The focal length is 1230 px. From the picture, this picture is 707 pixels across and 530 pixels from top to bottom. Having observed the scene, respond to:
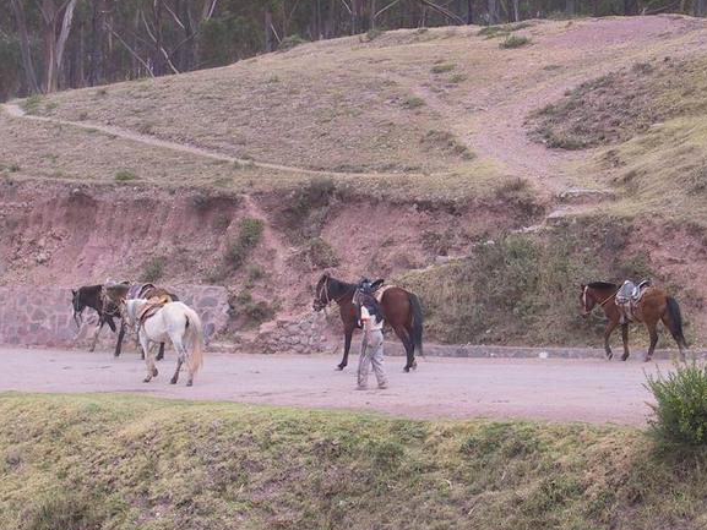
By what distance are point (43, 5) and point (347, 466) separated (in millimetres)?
51086

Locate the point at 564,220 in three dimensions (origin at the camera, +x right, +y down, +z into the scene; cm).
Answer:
(442, -93, 2582)

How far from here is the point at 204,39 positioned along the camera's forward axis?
73.2 metres

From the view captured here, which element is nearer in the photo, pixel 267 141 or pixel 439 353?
pixel 439 353

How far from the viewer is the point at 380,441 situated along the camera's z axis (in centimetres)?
1252

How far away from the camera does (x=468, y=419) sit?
12.9m

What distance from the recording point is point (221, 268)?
96.8 ft

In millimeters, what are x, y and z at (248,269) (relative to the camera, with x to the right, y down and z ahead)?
(-2505, 116, 29100)

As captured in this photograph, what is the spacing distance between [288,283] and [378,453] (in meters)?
16.1

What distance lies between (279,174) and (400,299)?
1434 cm

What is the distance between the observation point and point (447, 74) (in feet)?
149

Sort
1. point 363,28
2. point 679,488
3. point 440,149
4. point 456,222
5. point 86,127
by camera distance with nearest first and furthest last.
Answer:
point 679,488 → point 456,222 → point 440,149 → point 86,127 → point 363,28

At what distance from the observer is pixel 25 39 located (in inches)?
2374

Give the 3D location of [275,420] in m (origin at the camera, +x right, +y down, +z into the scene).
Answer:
(-0.87, 1.73, 13.66)

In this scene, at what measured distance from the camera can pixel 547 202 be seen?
2799 centimetres

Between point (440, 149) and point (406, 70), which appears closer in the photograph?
point (440, 149)

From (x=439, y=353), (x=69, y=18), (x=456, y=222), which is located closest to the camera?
(x=439, y=353)

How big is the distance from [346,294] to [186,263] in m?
10.7

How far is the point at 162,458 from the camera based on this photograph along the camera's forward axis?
1371 cm

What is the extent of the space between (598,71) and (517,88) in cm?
287

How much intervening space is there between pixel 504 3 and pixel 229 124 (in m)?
24.6

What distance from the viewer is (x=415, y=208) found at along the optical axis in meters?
29.2
